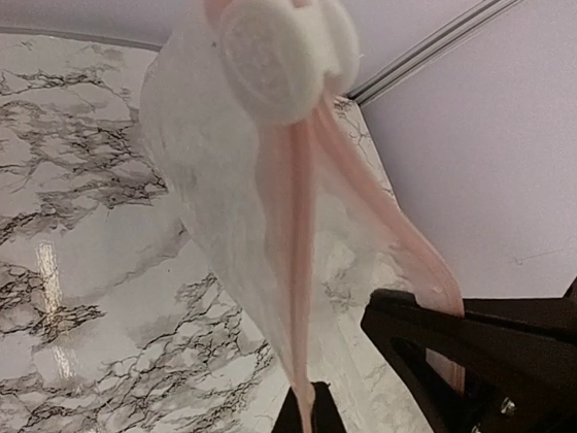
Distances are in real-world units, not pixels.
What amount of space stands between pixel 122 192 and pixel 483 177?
588mm

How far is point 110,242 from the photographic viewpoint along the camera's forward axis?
0.295 meters

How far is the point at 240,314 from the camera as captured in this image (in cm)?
35.6

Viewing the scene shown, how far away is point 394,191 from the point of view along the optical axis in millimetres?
717

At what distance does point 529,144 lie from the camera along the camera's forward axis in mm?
504

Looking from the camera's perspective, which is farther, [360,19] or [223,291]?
[360,19]

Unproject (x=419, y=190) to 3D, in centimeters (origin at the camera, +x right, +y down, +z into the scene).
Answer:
(26.7, -5.4, 67.3)

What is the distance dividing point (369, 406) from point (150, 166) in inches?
16.15

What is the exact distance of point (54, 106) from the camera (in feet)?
0.971

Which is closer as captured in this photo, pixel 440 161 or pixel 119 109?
pixel 119 109

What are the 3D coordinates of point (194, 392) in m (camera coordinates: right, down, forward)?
(-0.090, 0.163, 0.290)

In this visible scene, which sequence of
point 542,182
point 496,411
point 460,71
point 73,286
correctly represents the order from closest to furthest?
point 496,411
point 73,286
point 542,182
point 460,71

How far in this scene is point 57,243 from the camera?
0.261 m

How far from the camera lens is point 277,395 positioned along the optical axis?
1.126 ft

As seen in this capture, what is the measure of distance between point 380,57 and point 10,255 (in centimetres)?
67.6

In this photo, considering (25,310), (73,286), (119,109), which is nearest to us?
(25,310)

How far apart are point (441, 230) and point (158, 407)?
58.1 centimetres

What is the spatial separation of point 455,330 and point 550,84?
608mm

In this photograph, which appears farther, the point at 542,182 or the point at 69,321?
the point at 542,182

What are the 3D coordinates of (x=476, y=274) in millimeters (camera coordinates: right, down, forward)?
(356, 112, 589)

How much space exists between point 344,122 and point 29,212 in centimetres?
55.5

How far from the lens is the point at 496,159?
55.3 cm

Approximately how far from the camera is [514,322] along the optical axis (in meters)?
0.093
